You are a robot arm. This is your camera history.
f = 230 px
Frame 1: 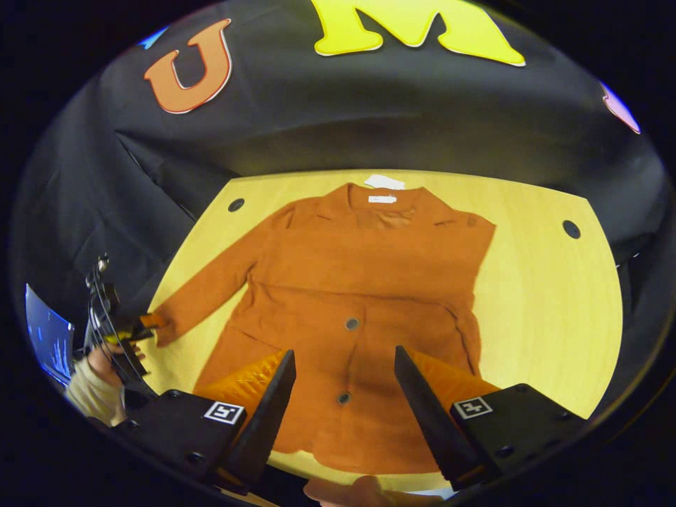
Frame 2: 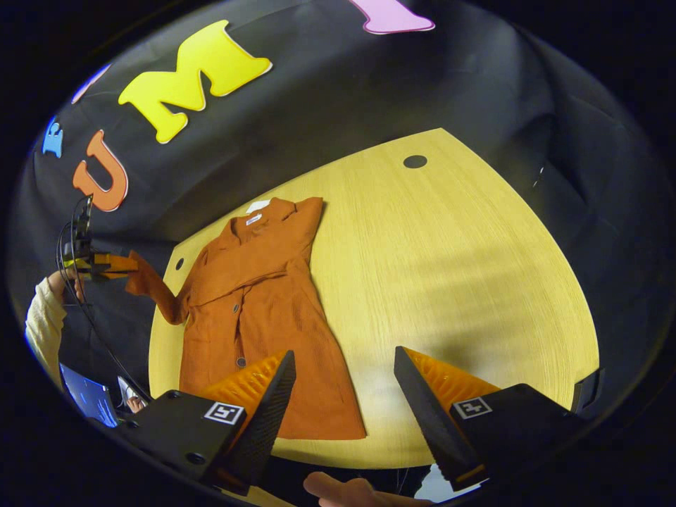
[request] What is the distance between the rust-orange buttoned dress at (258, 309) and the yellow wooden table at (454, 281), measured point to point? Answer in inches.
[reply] 13.1
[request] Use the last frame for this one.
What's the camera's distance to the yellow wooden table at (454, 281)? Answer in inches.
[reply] 11.1
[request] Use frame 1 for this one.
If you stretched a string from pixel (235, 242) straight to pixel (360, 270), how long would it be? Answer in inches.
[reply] 12.7
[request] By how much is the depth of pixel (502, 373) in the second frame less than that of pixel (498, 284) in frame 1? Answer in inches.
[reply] 4.7
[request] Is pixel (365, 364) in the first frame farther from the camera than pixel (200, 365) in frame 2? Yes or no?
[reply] No.
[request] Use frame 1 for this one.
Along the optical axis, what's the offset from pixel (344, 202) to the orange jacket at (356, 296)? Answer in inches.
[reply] -5.0
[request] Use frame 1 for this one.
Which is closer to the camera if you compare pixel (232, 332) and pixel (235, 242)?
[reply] pixel (232, 332)
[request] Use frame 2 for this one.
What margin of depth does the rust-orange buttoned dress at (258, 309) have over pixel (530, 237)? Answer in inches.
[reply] 5.2
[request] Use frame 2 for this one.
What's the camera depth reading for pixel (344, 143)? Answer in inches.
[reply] 21.5
